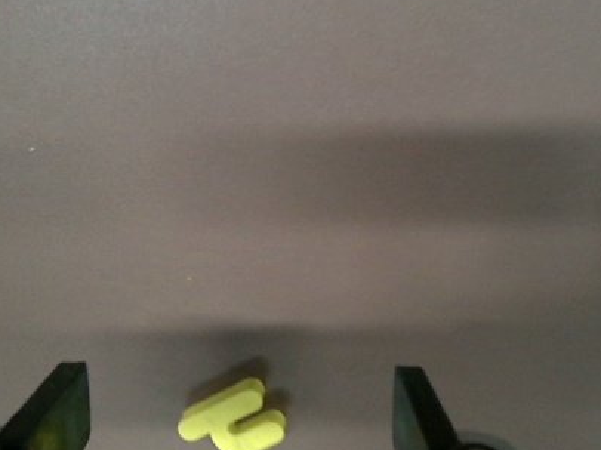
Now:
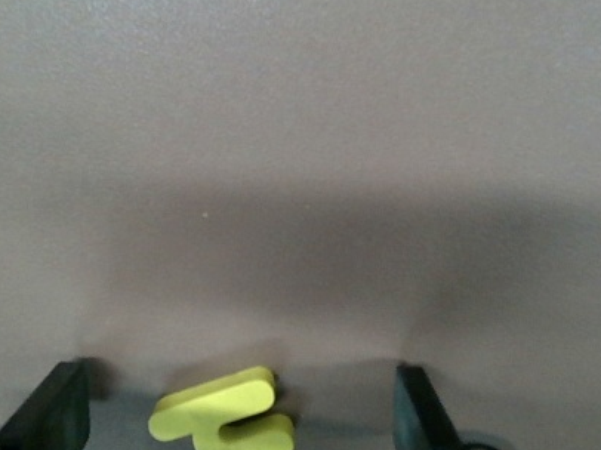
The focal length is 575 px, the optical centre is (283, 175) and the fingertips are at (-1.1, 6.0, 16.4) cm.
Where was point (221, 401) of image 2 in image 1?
[225, 408]
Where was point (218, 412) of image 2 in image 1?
[224, 415]
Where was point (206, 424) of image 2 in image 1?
[217, 424]
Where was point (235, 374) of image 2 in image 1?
[233, 386]
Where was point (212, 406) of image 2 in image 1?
[219, 411]
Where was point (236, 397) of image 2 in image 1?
[236, 404]
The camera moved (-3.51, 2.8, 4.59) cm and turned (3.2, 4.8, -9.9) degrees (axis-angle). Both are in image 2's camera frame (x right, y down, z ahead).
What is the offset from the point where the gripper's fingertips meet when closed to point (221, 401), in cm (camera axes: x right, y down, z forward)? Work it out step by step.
In image 1: (225, 408)
Lens distortion: small
Corrected for the turn = (225, 408) rotated by (-3.2, -4.8, 9.9) degrees = (130, 432)
Parallax in x = 130 - 221 = -91 px
Pixels from centre = 130 - 283 = -153 px
Depth = (focal length · move right - pixels from centre · move ahead) / parallax = (575 · (-3.51) - (-153) · 4.59) / (-91) = (-2018.25 - (-702.27)) / (-91) = -1315.98 / (-91) = 14.5 cm
Right of the camera = (x - centre x) · depth / focal length = (221 - 283) · 14.5 / 575 = -1.6 cm
Down from the camera = (y - centre y) · depth / focal length = (401 - 175) · 14.5 / 575 = 5.7 cm
Offset = (right, down, depth) - fingertips = (-1.6, 5.7, 14.5) - (-1.1, 6.0, 16.4) = (-0.5, -0.3, -1.9) cm
Between the fingers? yes
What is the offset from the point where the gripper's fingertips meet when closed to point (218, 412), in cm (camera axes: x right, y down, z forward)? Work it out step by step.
In image 1: (224, 415)
Lens distortion: small
Corrected for the turn = (224, 415) rotated by (-3.2, -4.8, 9.9) degrees = (128, 439)
Parallax in x = 128 - 218 = -90 px
Pixels from centre = 128 - 283 = -155 px
Depth = (focal length · move right - pixels from centre · move ahead) / parallax = (575 · (-3.51) - (-155) · 4.59) / (-90) = (-2018.25 - (-711.45)) / (-90) = -1306.8 / (-90) = 14.5 cm
Right of the camera = (x - centre x) · depth / focal length = (218 - 283) · 14.5 / 575 = -1.6 cm
Down from the camera = (y - centre y) · depth / focal length = (412 - 175) · 14.5 / 575 = 6.0 cm
Offset = (right, down, depth) - fingertips = (-1.6, 6.0, 14.5) - (-1.1, 6.0, 16.4) = (-0.5, 0.0, -1.9) cm
Between the fingers? yes
